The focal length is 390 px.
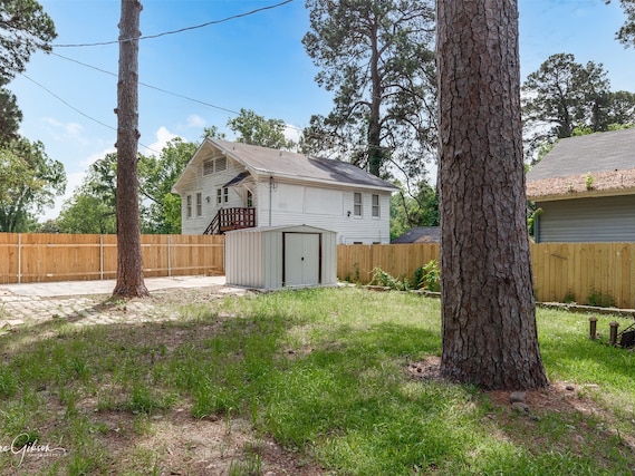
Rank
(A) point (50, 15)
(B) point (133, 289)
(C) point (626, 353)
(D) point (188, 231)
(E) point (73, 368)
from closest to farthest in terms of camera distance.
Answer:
(E) point (73, 368), (C) point (626, 353), (B) point (133, 289), (A) point (50, 15), (D) point (188, 231)

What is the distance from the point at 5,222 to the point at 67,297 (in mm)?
35862

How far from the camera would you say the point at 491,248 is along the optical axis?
3.07 metres

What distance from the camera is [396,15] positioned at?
23879mm

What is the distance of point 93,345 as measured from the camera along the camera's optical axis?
4448mm

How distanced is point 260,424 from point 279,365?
1237 millimetres

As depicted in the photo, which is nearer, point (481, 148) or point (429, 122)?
point (481, 148)

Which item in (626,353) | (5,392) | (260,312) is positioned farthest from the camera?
(260,312)

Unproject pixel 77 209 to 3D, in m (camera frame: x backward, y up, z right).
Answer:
(-36.42, 2.73, -22.61)

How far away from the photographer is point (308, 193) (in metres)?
18.1

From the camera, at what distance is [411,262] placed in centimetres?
1145

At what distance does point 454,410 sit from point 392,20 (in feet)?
84.2

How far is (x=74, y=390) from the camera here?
3038mm

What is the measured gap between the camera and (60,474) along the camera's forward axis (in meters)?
1.90

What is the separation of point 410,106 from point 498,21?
23.3 m

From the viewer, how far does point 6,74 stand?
13.4 metres

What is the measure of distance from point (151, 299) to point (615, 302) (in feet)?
30.8

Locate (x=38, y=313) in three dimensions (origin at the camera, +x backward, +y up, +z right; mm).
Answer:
(-6536, -1286, -4726)

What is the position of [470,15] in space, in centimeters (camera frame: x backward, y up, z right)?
(-313, 177, 121)

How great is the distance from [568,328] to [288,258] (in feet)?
22.1

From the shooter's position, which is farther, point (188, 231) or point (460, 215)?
point (188, 231)

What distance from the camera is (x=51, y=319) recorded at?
19.9 feet

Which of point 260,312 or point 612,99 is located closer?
point 260,312
